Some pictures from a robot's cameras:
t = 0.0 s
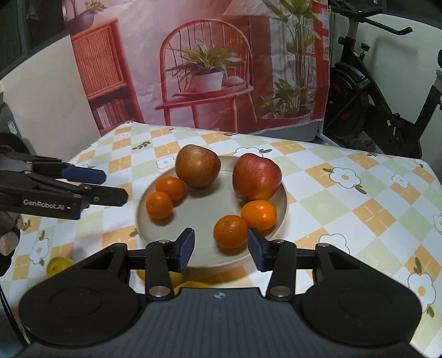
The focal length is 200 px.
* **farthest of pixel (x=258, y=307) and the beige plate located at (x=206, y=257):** the beige plate located at (x=206, y=257)
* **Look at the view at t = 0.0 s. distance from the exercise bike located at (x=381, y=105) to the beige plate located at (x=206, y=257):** 0.920m
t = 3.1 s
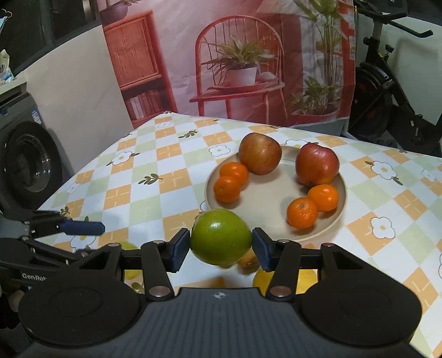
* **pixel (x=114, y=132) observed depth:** 1.115m
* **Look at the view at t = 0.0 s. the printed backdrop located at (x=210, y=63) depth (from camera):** 0.774m
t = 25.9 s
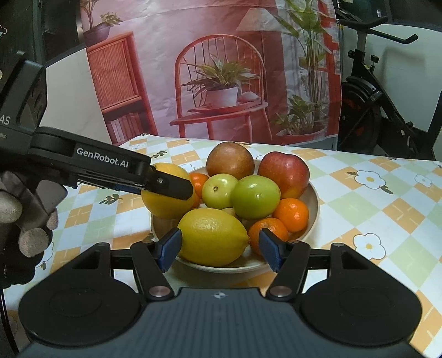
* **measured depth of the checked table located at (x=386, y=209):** 0.202m
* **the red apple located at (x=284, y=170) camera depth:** 0.215m
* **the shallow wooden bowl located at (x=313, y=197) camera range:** 0.217m
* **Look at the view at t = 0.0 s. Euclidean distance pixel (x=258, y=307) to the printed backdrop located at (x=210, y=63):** 0.903m
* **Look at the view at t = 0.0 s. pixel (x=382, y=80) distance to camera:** 0.882m
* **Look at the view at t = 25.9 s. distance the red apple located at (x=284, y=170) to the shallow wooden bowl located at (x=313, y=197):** 0.047m
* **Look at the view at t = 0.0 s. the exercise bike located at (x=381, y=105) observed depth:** 0.634m
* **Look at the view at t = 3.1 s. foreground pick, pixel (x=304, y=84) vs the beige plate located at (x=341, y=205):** the beige plate located at (x=341, y=205)
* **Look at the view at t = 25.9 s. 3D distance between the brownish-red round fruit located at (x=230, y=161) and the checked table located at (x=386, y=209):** 0.221m
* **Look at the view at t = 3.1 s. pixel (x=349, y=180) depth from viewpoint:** 0.287m
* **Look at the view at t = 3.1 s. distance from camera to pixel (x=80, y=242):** 0.267m
